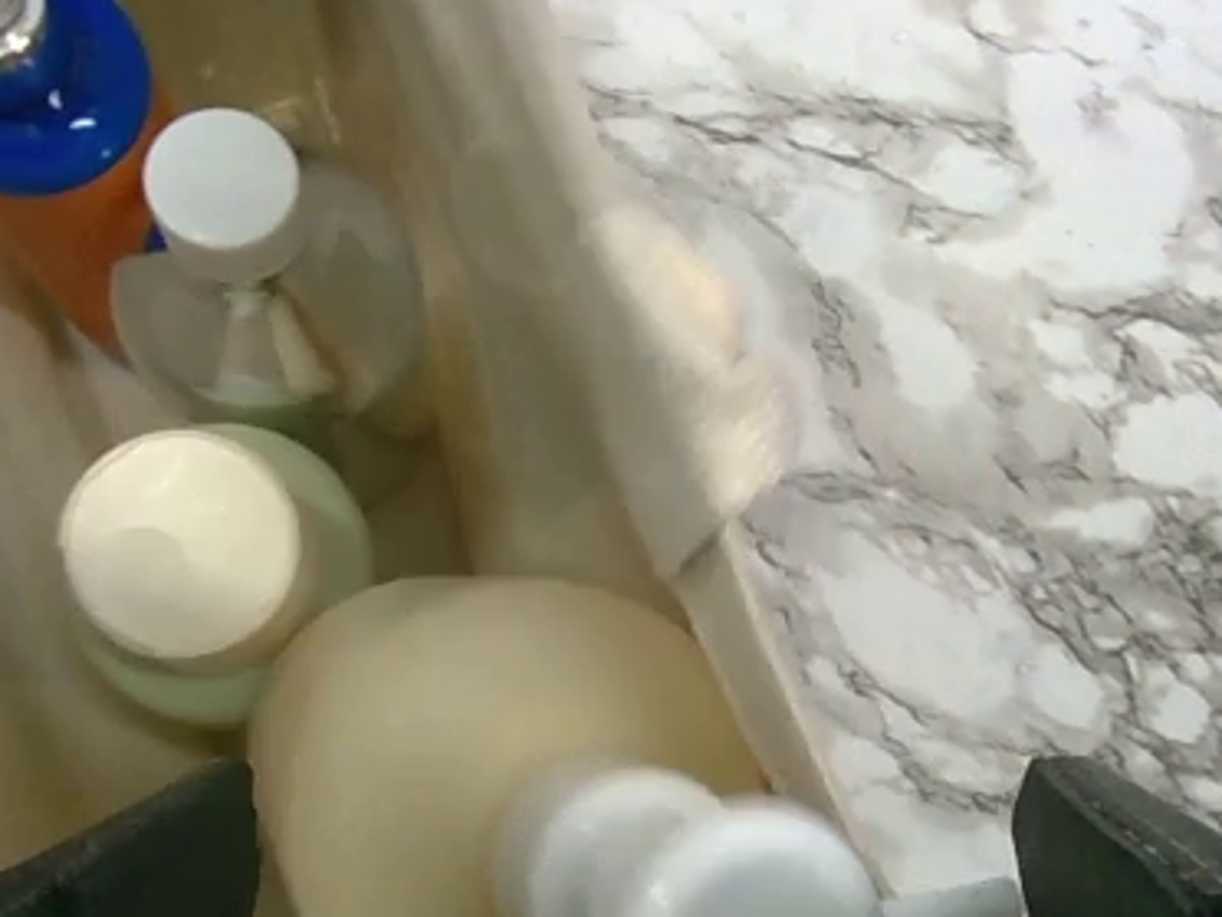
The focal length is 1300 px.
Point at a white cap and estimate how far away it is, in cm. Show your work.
Pixel: (221, 169)
Edge pixels: (218, 109), (227, 283)
Size in the image = sqrt((227 - 218)**2 + (283 - 109)**2) = 174 px
Actual size ~ 3.4 cm
Distance from the camera = focal length * actual size / size in the image = 1300 * 3.4 / 174 = 25.4 cm
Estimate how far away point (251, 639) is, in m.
0.265
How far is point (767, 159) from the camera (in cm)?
46.2
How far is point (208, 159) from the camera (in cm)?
25.6
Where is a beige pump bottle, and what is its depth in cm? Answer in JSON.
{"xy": [537, 859], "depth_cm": 15.3}
